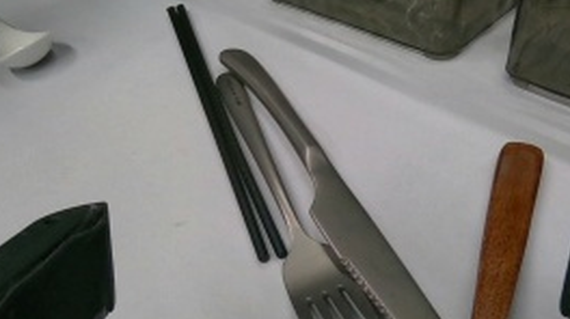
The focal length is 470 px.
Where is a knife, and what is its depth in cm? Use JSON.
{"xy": [374, 264], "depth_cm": 16.5}
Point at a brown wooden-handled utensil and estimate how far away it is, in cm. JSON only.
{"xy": [512, 199], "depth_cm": 16.9}
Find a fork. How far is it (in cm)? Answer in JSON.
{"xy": [324, 294], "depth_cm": 16.3}
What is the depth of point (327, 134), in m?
0.221
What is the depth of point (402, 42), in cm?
25.1
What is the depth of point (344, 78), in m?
0.247
